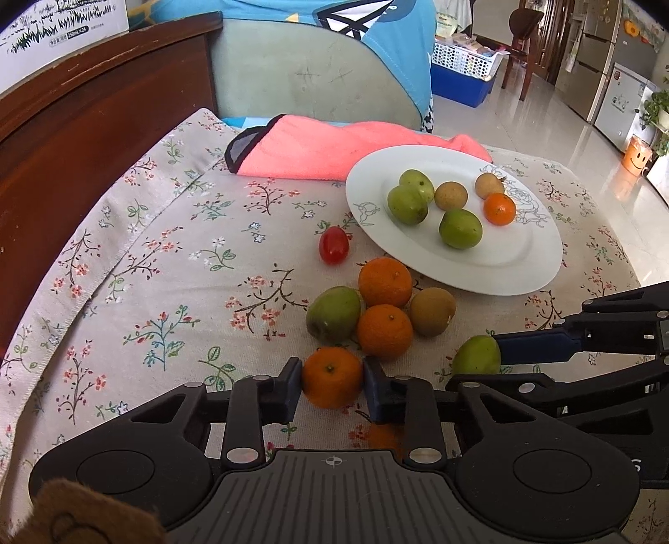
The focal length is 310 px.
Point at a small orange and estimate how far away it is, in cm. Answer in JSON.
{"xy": [331, 377], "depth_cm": 13.6}
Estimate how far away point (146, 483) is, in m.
0.045
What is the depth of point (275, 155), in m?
0.273
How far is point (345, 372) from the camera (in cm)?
13.7
